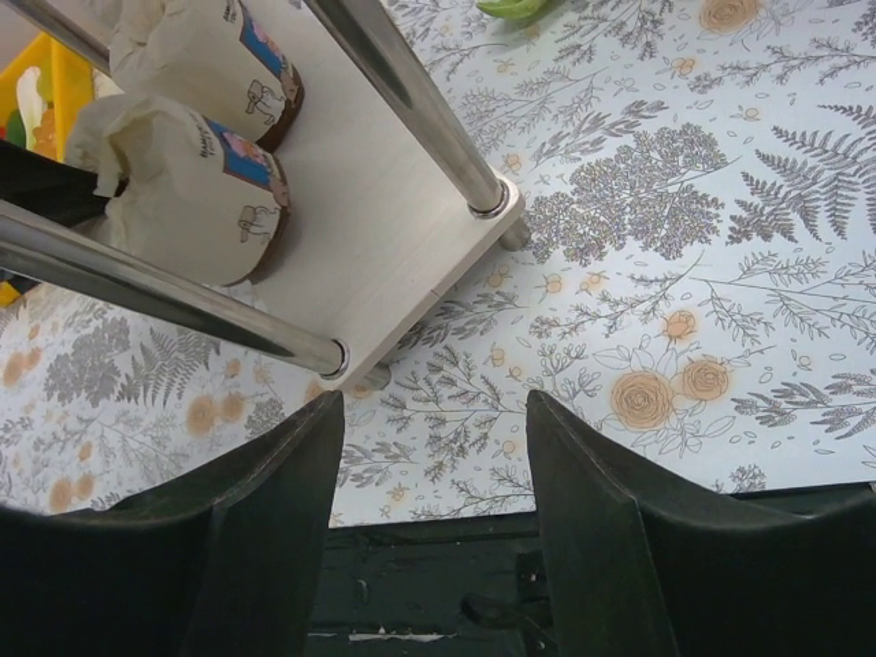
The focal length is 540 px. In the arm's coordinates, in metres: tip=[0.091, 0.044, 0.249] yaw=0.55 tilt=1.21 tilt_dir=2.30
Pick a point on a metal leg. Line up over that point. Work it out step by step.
Metal leg: at (515, 238)
Spot straight below the gripper: (594, 459)
Offset right in the picture ≈ -0.043 m
Offset up in the picture ≈ 0.165 m
Picture right, in the arm's axes = (cos(yaw), sin(yaw)) = (cos(0.55), sin(0.55)) = (0.853, 0.523)
Picture up, in the arm's axes = (-sin(yaw), cos(yaw)) = (-0.523, 0.853)
Move = offset right * picture right + offset up * picture up = -0.043 * (0.853, 0.523) + 0.165 * (-0.523, 0.853) = (-0.123, 0.118) m
New position = tip + move = (0.091, 0.044) + (-0.123, 0.118) = (-0.032, 0.162) m
Length of the move = sqrt((-0.123)^2 + 0.118^2) = 0.170 m
Lined up before moving (within 0.02 m)? 0.170 >= 0.02, so no
